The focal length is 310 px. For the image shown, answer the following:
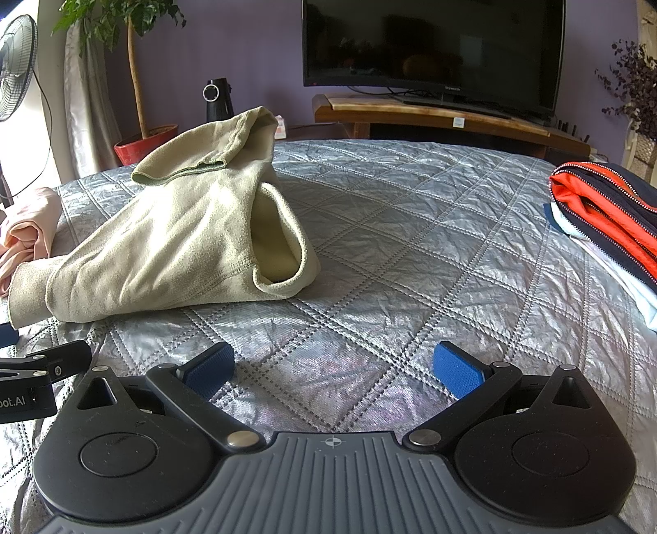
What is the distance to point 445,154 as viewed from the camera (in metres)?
0.382

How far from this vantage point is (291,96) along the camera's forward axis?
3.396 feet

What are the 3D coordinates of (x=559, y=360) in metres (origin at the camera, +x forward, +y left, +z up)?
(0.128, -0.119, -0.044)

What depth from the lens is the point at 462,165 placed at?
353mm

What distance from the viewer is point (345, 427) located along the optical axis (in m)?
0.111

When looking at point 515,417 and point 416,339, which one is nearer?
point 515,417

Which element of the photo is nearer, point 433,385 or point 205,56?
point 433,385

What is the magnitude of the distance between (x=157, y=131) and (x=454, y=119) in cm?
96.9

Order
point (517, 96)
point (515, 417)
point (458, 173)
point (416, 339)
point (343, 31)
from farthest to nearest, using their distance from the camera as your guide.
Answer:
point (517, 96) → point (343, 31) → point (458, 173) → point (416, 339) → point (515, 417)

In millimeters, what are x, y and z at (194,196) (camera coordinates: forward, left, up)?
(158, 81, 46)

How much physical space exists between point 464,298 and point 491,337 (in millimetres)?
31

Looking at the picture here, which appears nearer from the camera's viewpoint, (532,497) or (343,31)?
(532,497)

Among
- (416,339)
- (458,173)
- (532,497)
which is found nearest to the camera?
(532,497)

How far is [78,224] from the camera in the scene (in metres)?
0.257

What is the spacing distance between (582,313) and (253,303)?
0.685 ft

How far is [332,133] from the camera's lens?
941 millimetres

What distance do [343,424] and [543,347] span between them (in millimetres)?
114

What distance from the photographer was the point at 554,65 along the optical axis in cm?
71.6

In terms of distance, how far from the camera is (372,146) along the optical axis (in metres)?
0.399

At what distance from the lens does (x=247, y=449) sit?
0.169 ft

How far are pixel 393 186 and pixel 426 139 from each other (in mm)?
658

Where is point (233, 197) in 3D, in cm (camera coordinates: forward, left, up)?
(15.0, 5.4, 4.2)

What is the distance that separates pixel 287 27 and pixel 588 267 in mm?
1211
